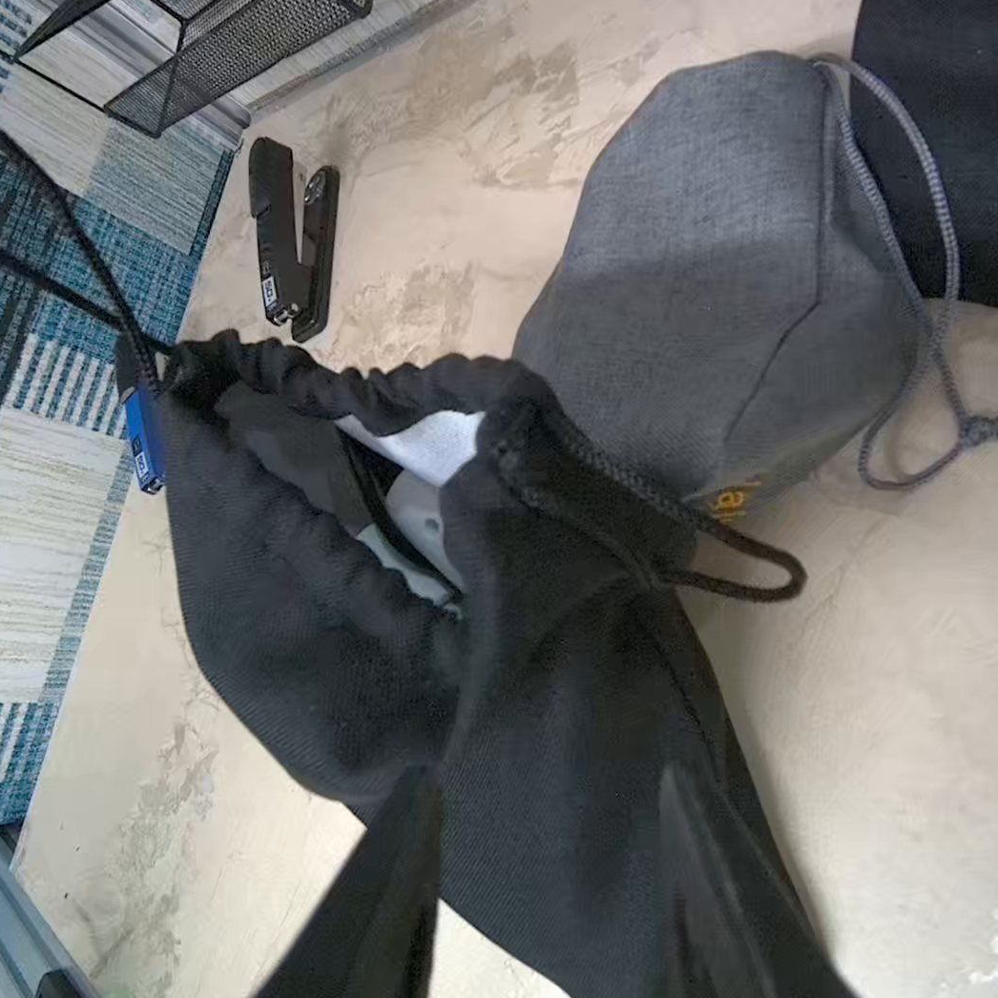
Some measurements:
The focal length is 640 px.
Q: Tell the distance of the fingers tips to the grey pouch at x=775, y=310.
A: 17.5 centimeters from the fingertips.
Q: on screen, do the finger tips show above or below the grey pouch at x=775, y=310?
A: The finger tips appear below the grey pouch at x=775, y=310 in the shot.
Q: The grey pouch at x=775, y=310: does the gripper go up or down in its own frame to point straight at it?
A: Move the gripper up.
